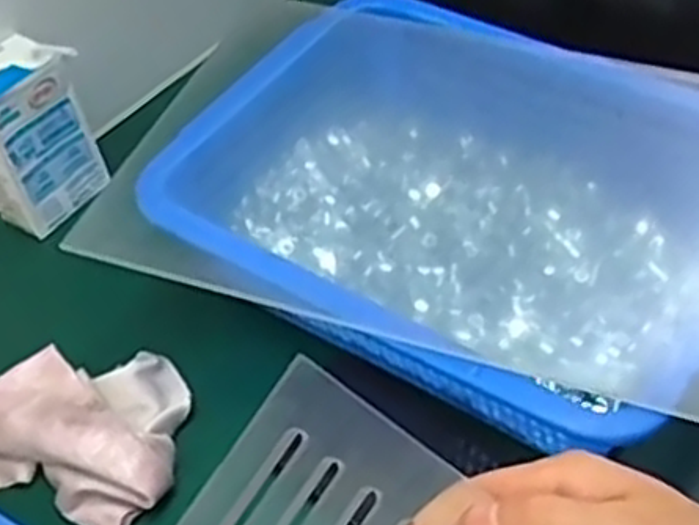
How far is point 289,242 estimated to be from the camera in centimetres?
59.7

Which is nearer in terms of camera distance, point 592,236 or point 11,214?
point 592,236

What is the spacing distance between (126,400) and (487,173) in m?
0.246

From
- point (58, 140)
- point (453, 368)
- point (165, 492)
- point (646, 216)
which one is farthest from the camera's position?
point (58, 140)

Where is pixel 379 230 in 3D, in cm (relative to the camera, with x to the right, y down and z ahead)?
(1.8, -1.9, 59.6)

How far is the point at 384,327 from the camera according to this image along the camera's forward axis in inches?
18.63

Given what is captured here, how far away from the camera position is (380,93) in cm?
65.7

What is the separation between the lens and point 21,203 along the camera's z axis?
657mm

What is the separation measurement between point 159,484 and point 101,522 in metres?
0.037

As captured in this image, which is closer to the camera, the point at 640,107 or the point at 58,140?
the point at 640,107

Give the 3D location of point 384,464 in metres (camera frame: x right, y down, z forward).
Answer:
(0.012, 0.072, 0.362)

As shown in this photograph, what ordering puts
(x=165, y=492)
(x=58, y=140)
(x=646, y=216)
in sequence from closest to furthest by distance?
1. (x=165, y=492)
2. (x=646, y=216)
3. (x=58, y=140)

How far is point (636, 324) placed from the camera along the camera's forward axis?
0.561 m

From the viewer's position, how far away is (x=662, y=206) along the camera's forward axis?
22.63 inches

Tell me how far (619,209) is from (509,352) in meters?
0.125

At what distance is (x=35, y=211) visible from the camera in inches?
26.03

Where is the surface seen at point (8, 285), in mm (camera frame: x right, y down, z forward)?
(-236, 16, 719)

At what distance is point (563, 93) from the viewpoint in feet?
1.932

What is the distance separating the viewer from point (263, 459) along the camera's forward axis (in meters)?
0.390

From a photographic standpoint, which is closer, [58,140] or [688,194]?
[688,194]

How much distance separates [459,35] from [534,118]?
0.225ft

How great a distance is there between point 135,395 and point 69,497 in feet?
0.218

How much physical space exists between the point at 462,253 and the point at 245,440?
0.763ft
